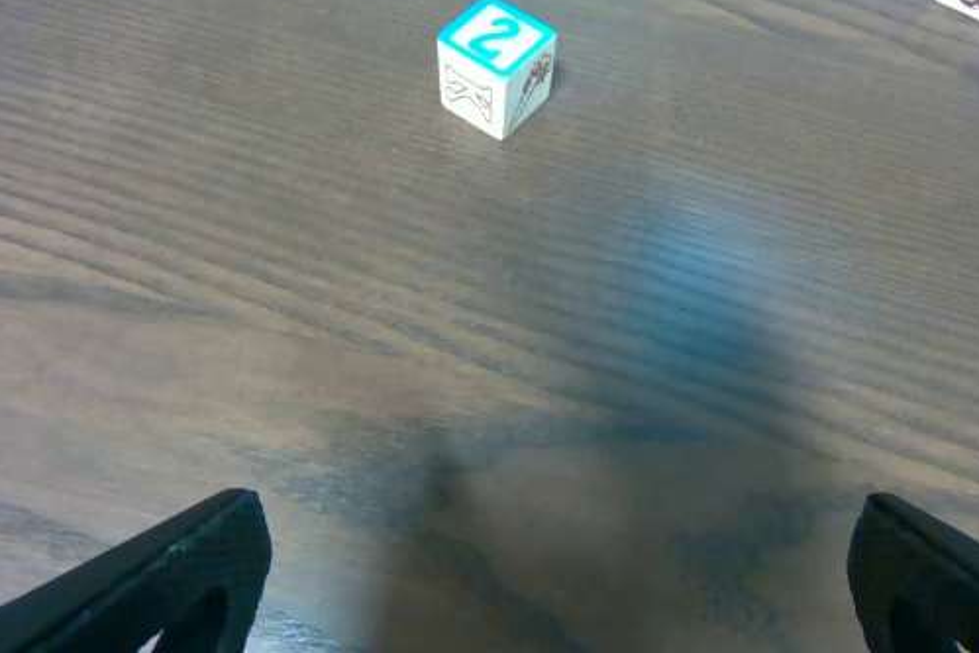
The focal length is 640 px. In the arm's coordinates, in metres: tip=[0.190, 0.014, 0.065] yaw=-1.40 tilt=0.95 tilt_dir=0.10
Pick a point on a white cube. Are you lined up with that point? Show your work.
White cube: pixel (495, 46)
Spot straight below the gripper: (517, 573)
Offset right in the image: about -0.015 m
Offset up in the image: about 0.154 m
Image right, in the arm's axes = (cos(yaw), sin(yaw)) = (cos(-1.40), sin(-1.40)) = (0.170, -0.985)
Image up, in the arm's axes = (-sin(yaw), cos(yaw)) = (0.985, 0.170)
Move = offset right * image right + offset up * image up = -0.015 * (0.170, -0.985) + 0.154 * (0.985, 0.170) = (0.149, 0.041) m
Goal = tip + move = (0.190, 0.014) + (0.149, 0.041) = (0.339, 0.055) m
Length of the move = sqrt(0.149^2 + 0.041^2) = 0.155 m
Lined up (within 0.02 m)? 0.155 >= 0.02, so no
